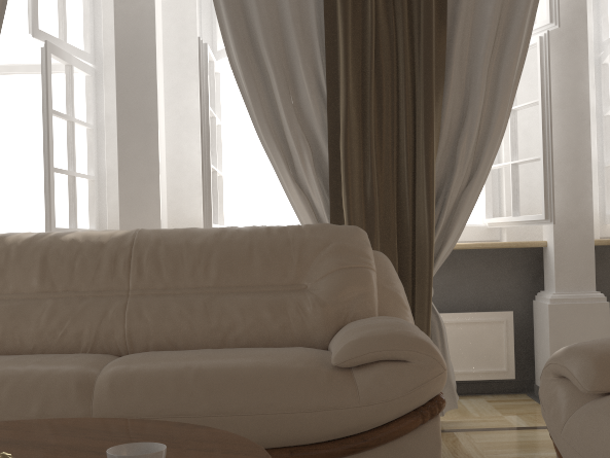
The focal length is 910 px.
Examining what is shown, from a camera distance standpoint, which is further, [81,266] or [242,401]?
[81,266]

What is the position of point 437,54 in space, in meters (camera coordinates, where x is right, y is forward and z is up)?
(0.59, 4.03, 0.77)

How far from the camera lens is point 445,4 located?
4035mm

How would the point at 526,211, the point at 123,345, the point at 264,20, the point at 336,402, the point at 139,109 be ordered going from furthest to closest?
the point at 526,211, the point at 139,109, the point at 264,20, the point at 123,345, the point at 336,402

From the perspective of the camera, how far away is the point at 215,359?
9.22 feet

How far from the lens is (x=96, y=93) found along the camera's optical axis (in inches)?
194

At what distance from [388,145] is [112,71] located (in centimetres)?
165

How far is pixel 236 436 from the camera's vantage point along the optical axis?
2051 mm

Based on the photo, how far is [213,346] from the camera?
3235mm

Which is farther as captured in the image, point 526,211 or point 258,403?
point 526,211

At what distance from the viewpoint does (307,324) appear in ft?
10.5

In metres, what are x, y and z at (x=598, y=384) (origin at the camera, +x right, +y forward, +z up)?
(0.68, 2.11, -0.36)

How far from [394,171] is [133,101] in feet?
4.42

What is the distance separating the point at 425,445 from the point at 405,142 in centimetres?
166

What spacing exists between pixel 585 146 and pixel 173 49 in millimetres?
2175

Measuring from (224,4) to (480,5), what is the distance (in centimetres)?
116

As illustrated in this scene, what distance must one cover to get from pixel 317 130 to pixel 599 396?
2203 mm

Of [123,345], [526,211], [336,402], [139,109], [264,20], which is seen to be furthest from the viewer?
[526,211]

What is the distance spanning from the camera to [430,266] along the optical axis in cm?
396

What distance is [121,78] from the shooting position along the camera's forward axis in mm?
4460

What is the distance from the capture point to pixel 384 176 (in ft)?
13.2

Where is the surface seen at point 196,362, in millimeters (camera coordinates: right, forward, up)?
(-328, 2787, -408)

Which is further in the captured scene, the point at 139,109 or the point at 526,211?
the point at 526,211
